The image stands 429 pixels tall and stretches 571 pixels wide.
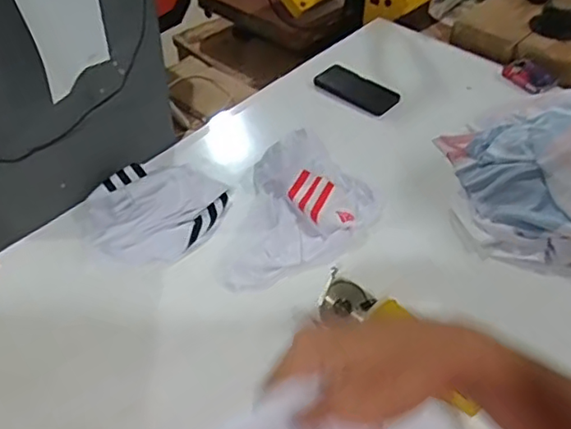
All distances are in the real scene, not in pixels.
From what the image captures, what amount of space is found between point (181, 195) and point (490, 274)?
48.5 cm

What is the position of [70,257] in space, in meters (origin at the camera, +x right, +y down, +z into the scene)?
(-0.310, 0.062, 0.877)

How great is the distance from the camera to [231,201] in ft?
3.19

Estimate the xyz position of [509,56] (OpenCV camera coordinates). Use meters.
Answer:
(0.480, -0.338, 1.296)

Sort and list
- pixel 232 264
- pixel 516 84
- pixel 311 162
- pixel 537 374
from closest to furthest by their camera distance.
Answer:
pixel 537 374
pixel 232 264
pixel 311 162
pixel 516 84

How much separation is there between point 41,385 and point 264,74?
4.175ft

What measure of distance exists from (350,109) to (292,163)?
21.9 centimetres

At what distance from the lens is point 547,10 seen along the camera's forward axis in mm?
1294

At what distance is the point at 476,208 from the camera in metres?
0.96

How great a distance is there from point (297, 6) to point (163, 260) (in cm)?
86.0

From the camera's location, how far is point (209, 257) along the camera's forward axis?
0.88 metres

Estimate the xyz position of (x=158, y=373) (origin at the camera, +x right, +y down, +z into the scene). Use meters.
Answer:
(-0.154, 0.193, 0.735)

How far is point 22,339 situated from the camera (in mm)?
773

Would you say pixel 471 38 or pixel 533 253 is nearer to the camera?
pixel 533 253

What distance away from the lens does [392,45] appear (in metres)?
1.29

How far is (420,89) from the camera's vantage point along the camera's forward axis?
1218 mm

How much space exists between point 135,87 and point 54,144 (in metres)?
0.14

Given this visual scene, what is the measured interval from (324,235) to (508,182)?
30.8cm

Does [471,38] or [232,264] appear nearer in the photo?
[232,264]

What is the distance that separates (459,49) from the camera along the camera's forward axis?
1.31 metres

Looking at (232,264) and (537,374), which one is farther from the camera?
(232,264)

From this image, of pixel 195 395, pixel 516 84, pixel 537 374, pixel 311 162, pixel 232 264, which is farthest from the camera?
pixel 516 84

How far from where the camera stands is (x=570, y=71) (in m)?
1.18
